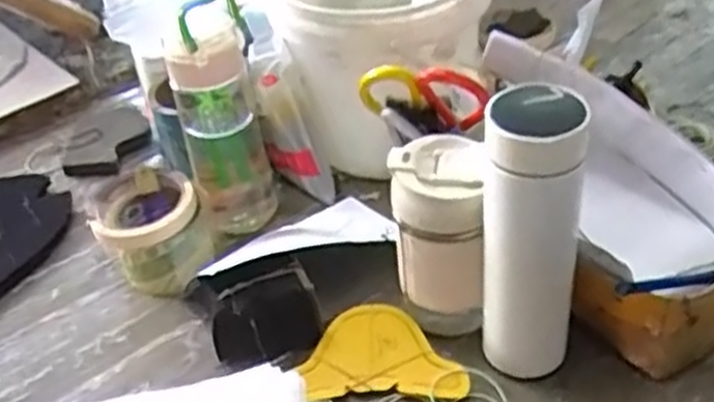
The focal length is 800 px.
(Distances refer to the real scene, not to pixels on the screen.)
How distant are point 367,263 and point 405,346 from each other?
91 millimetres

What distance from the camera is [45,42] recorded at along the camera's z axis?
3.562 ft

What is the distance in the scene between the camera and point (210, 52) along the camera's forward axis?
0.65 m

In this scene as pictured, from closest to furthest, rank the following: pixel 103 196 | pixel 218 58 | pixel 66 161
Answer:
1. pixel 218 58
2. pixel 103 196
3. pixel 66 161

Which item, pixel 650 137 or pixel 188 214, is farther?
pixel 188 214

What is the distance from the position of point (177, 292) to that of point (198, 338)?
61 millimetres

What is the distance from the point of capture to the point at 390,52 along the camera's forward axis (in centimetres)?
69.8

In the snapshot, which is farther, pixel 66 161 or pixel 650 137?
pixel 66 161

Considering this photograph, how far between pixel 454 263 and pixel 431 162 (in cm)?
7.9

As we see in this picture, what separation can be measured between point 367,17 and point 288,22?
0.08m

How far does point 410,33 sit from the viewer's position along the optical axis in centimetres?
69.6

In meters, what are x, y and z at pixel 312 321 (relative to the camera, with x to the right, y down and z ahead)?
(-0.036, 0.099, 0.652)

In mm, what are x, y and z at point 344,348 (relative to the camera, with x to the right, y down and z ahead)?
(-10, 118, 638)

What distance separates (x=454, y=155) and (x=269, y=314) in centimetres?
19.6

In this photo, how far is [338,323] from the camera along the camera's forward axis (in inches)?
25.92

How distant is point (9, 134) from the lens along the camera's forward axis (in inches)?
37.24

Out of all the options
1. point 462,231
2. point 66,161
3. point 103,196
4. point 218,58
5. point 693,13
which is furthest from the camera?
point 693,13

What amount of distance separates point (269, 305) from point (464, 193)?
0.19 m

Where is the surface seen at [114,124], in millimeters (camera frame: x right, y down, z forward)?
(-282, -89, 926)

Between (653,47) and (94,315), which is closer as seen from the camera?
(94,315)

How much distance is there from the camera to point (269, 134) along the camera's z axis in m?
0.82

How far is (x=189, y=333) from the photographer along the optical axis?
2.255ft

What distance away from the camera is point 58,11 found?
91.2 cm
